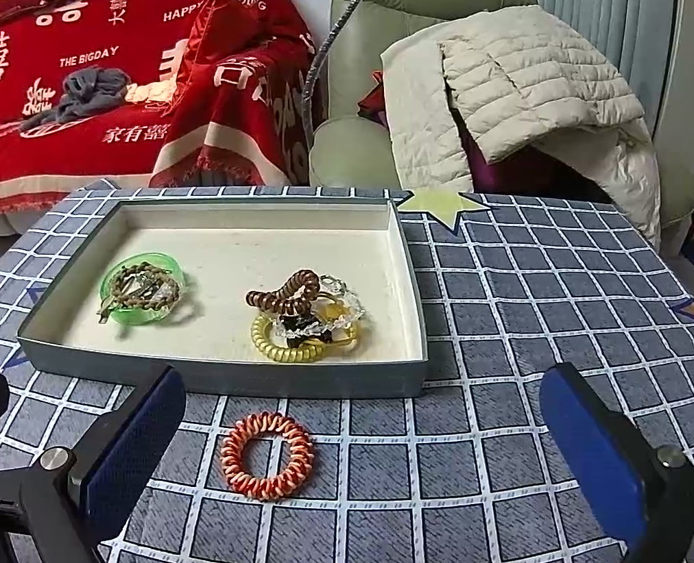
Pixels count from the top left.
In this picture, how far from the camera is the spot at pixel x=288, y=272?
(1) 59 cm (2) 36 cm
2
Can you tell how far the spot at pixel x=528, y=366 is from the camera?
(1) 17 cm (2) 11 cm (3) 44 cm (4) 28 cm
4
Which is nearest the camera out of the spot at pixel x=159, y=429 and the spot at pixel x=415, y=553?
(1) the spot at pixel x=159, y=429 (2) the spot at pixel x=415, y=553
1
Depth-wise, which is further back, the spot at pixel x=563, y=466 or the spot at pixel x=374, y=307?
(1) the spot at pixel x=563, y=466 (2) the spot at pixel x=374, y=307
2
What's the depth of the spot at pixel x=559, y=543 in this frame?
(1) 30 cm (2) 10 cm (3) 53 cm (4) 17 cm
4
